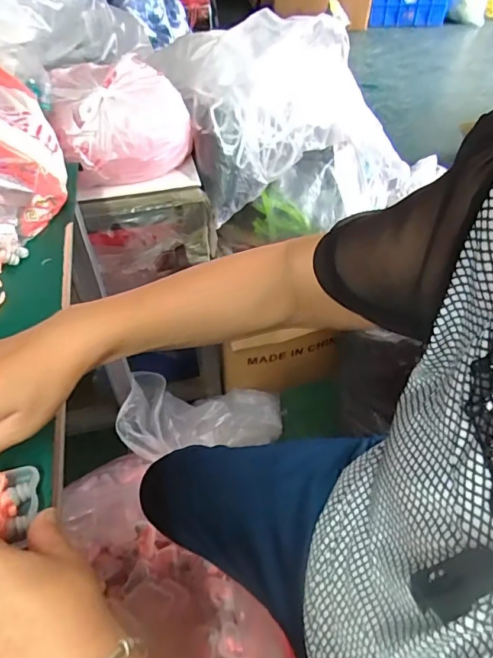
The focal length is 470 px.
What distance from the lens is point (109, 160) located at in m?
0.680

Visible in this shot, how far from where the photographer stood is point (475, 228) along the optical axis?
0.263m

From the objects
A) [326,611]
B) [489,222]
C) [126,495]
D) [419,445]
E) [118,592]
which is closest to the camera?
[489,222]

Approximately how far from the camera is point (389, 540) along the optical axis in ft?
1.028

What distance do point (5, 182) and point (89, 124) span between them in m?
0.238

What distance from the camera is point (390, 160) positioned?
1071mm

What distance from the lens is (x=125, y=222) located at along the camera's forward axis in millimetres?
758

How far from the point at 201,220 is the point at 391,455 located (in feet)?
1.841

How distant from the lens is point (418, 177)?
119.9cm

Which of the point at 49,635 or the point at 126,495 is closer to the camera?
the point at 49,635

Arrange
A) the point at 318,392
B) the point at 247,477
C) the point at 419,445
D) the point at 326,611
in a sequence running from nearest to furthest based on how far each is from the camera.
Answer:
the point at 419,445 < the point at 326,611 < the point at 247,477 < the point at 318,392

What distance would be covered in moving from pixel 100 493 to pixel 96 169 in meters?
0.545

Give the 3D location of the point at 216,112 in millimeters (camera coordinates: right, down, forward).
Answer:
(-49, -354, 762)

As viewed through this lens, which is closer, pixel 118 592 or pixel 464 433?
pixel 464 433

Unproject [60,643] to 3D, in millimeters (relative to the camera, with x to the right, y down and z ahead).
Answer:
(-86, 144, 222)

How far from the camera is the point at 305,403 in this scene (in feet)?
4.092

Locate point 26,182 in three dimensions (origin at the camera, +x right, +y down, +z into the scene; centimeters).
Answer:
(-23.5, -15.7, 50.5)

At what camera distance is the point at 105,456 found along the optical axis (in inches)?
44.31

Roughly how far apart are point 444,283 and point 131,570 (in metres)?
0.663

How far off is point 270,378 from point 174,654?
668mm

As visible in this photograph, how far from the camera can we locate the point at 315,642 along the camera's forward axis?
35.2 centimetres

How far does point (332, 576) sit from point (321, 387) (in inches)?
35.90

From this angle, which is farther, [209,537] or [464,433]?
[209,537]
